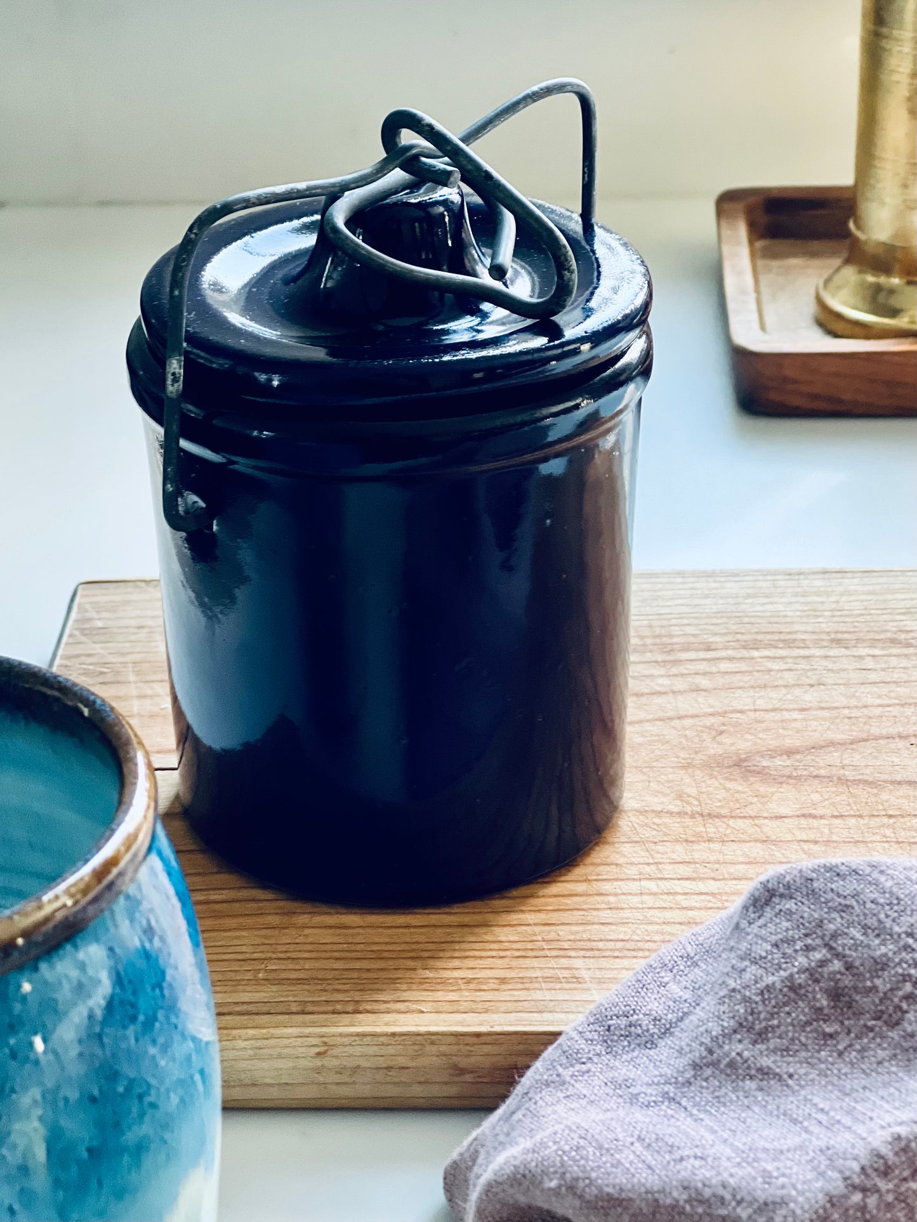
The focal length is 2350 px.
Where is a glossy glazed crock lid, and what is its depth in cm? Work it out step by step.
Pixel: (382, 353)
Edges: (132, 335), (646, 316)
Apparent span = √((646 - 132)² + (335 - 316)²) = 514 px
True span ≈ 10.0 cm
Distance = focal length × true span / apparent span = 2350 × 10.0 / 514 = 45.7 cm
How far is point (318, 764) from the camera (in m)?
0.492
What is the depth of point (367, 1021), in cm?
47.7
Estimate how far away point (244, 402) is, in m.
0.452
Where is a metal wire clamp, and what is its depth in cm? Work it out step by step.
Pixel: (368, 191)
Edges: (166, 385), (592, 114)
Apparent span = √((592 - 166)² + (385 - 114)²) = 505 px
True span ≈ 9.8 cm
Distance = focal length × true span / apparent span = 2350 × 9.8 / 505 = 45.6 cm
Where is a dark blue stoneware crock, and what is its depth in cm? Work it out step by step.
Pixel: (396, 545)
Edges: (402, 111), (402, 900)
Apparent span = 900 - 111 = 789 px
True span ≈ 16.0 cm
Distance = focal length × true span / apparent span = 2350 × 16.0 / 789 = 47.7 cm
